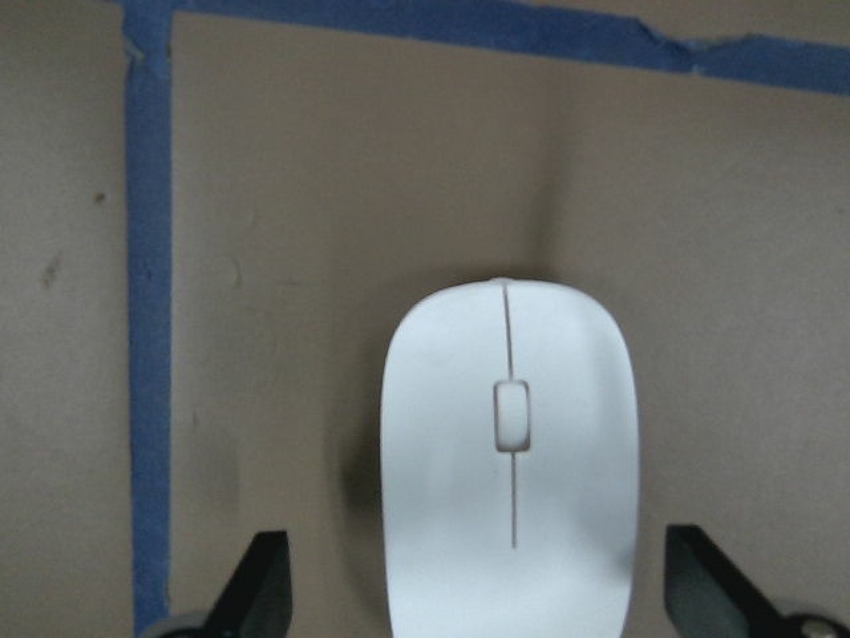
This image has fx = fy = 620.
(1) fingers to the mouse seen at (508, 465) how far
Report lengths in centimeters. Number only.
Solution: 3.6
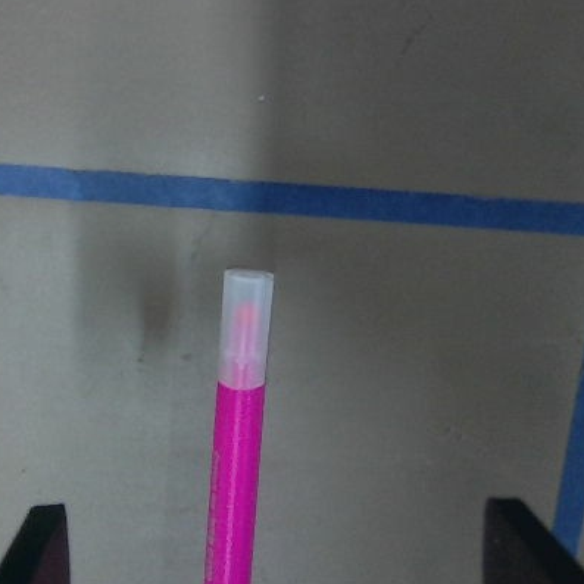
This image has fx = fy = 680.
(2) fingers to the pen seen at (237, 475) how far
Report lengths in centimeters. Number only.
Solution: 6.0
